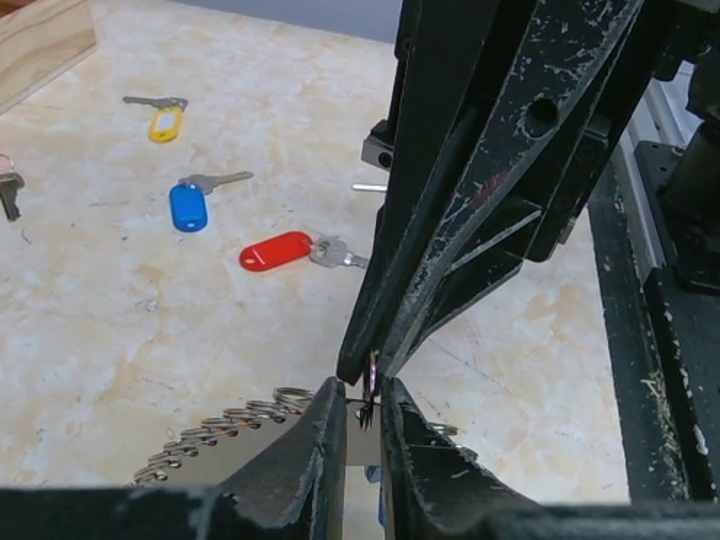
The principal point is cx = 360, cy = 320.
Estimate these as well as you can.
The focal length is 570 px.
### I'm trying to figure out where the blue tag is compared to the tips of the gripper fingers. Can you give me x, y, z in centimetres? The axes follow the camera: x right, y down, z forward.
[-11.7, -10.0, 22.8]

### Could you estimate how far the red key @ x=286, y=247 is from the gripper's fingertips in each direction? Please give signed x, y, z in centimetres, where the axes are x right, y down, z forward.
[-4.7, -6.5, 21.0]

